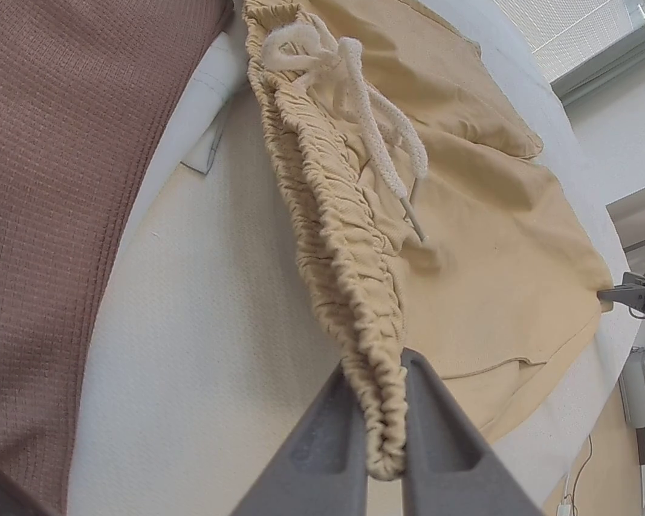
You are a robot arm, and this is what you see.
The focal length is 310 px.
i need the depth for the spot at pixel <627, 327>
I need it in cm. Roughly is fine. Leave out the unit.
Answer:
54
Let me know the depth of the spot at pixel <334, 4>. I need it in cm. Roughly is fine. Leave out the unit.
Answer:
17
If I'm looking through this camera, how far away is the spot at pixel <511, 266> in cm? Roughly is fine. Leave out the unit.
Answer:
26
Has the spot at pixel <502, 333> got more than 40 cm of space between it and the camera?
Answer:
no
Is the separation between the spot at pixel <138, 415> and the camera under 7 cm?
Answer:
no
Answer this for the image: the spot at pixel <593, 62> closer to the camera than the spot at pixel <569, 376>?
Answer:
no
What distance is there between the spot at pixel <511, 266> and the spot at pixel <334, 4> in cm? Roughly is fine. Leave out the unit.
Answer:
27
